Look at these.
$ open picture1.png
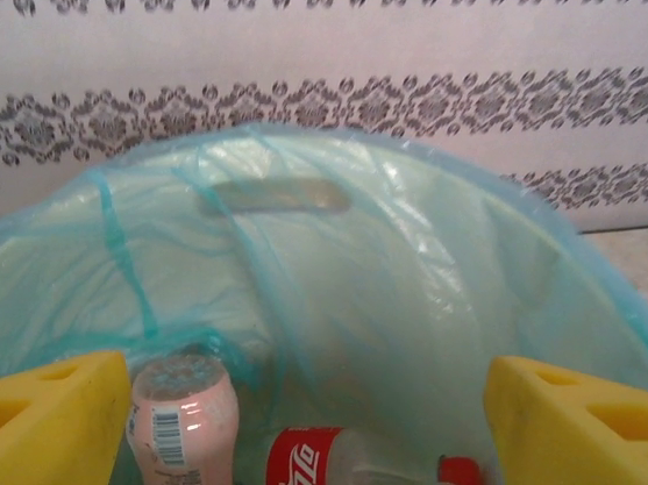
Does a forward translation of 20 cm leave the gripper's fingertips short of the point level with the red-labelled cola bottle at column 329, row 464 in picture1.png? no
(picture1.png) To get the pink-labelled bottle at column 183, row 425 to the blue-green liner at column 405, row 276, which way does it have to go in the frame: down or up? up
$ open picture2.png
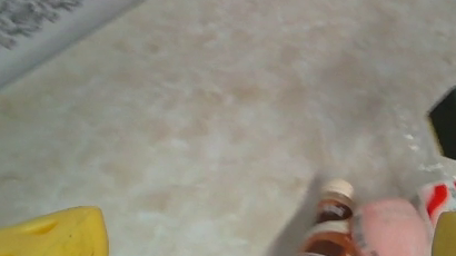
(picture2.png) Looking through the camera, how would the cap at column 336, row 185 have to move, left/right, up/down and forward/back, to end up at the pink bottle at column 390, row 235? right 3.6 cm, then down 2.6 cm, then back 6.6 cm
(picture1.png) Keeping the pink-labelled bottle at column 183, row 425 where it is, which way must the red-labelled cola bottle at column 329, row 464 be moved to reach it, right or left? left
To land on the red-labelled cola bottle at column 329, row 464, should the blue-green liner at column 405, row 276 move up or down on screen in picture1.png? down
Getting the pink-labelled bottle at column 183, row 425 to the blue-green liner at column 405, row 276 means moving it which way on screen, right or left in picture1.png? right
